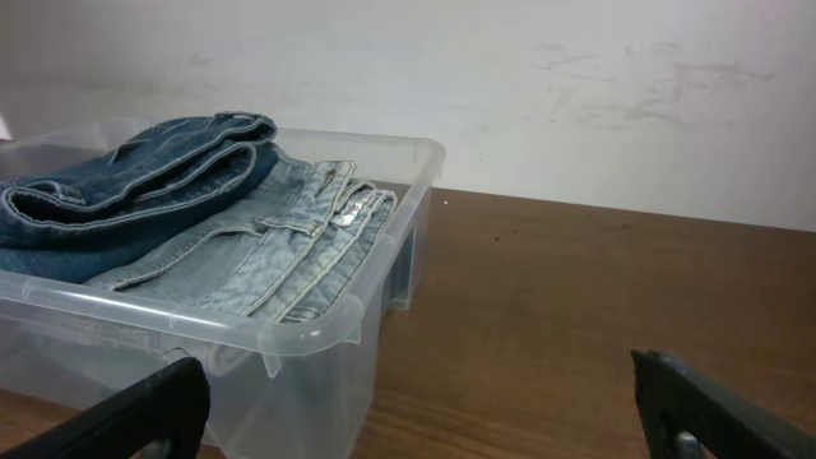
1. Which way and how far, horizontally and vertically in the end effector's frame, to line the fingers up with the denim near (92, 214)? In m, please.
left 0.184 m / down 0.022 m
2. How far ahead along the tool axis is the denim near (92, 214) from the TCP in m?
around 0.149 m
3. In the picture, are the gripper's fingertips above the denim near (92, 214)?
no
